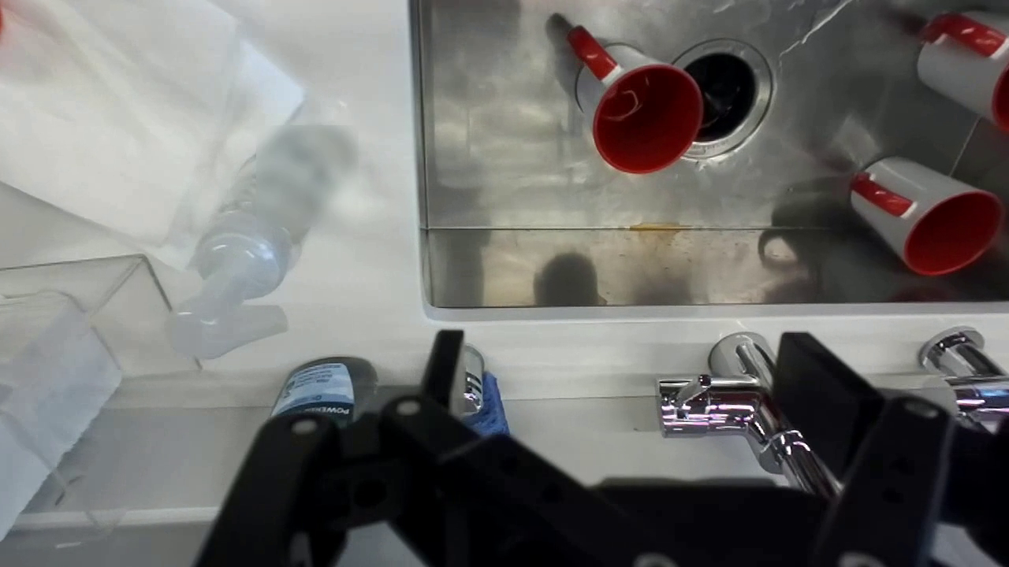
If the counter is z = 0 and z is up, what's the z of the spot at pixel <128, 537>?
It's 9.9cm up.
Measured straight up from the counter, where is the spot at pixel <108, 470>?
It's 5.3cm up.
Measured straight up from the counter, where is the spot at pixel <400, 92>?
It's 0.0cm up.
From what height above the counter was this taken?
It's 38.0cm up.
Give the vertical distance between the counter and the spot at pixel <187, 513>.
Its height is 8.9cm.
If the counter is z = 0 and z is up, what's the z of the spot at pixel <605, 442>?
It's 5.1cm up.
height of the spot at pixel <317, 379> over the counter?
It's 3.1cm up.
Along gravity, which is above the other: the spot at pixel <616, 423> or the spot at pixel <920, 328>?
The spot at pixel <616, 423> is higher.
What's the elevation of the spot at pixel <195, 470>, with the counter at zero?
It's 5.6cm up.
